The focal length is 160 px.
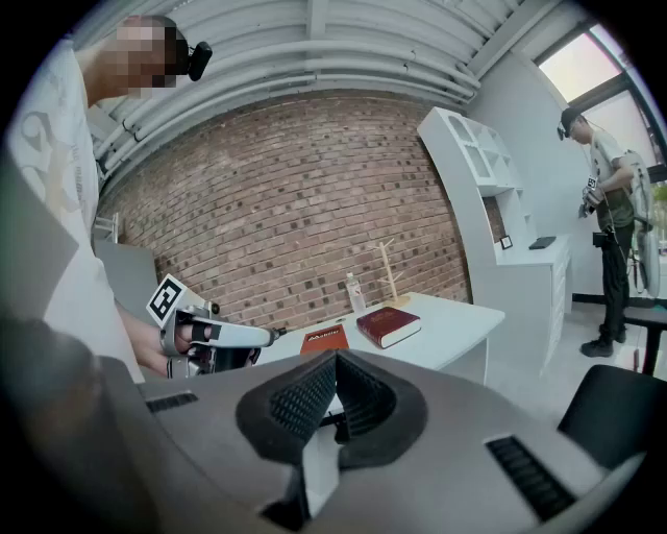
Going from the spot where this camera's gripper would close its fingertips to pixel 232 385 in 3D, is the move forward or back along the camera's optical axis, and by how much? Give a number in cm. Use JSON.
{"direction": "back", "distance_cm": 5.2}

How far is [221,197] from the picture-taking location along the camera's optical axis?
2.650 ft

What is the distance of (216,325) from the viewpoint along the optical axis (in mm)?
164

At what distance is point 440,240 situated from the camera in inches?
39.25

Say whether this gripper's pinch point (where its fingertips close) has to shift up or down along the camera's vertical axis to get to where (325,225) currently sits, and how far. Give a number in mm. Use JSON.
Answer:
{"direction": "up", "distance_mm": 320}

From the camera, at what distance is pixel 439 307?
58.9 cm

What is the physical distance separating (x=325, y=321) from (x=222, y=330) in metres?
0.74

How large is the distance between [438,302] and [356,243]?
0.54m

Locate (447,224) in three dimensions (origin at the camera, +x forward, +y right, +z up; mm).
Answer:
(1008, 821, 349)

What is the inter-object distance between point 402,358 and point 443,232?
1.01m

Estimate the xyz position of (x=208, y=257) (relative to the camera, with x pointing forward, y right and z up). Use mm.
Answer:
(801, -775, 89)

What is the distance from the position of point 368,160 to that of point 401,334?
1.07 metres

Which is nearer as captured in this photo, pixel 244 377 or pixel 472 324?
pixel 244 377

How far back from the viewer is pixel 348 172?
913mm

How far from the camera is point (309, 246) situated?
0.88 meters

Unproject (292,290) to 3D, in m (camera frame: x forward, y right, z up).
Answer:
(0.868, -0.252, -0.106)

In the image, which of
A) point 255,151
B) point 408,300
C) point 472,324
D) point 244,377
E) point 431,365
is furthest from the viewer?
point 255,151

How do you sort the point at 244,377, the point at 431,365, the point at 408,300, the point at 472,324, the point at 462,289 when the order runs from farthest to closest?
the point at 462,289
the point at 408,300
the point at 472,324
the point at 431,365
the point at 244,377

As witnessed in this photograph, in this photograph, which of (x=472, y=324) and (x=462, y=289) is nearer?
(x=472, y=324)

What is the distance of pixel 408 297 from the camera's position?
0.80m

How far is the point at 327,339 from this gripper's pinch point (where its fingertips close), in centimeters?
48.8

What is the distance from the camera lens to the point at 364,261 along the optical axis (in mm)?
923

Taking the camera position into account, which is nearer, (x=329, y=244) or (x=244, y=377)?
(x=244, y=377)

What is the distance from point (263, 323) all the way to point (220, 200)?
80.6cm

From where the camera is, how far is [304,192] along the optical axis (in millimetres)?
878

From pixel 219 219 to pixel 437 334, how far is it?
1.21m

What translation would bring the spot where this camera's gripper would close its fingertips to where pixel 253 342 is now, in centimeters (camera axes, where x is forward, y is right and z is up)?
(6.4, -9.5, -3.4)
